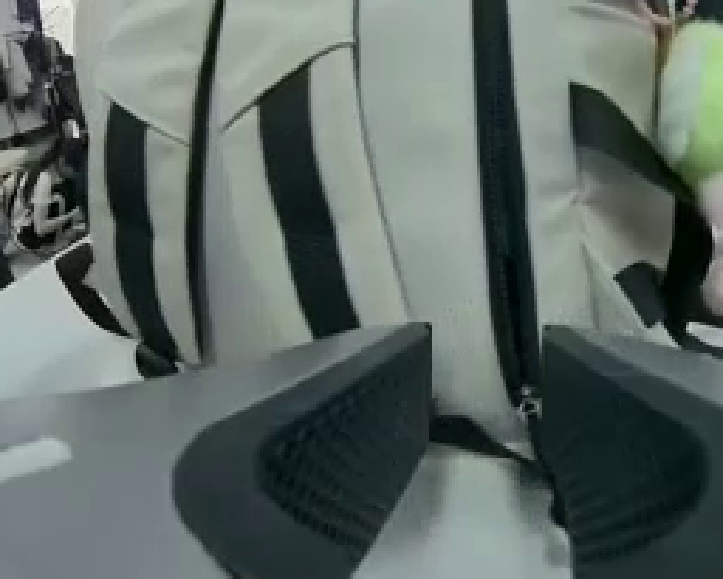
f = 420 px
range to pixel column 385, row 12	13.9 cm
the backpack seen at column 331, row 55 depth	14.4 cm
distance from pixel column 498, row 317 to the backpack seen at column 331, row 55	11.8 cm
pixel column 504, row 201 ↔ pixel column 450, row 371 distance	6.9 cm
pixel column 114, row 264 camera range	22.4 cm
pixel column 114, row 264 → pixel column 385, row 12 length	18.4 cm
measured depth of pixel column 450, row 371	17.1 cm
